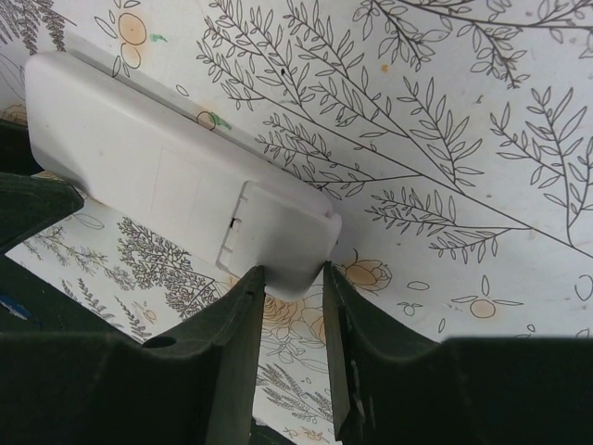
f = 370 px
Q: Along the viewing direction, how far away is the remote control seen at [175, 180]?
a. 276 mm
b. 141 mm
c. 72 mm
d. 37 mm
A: b.
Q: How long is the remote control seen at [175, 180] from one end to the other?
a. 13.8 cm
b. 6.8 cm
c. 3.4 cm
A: a.
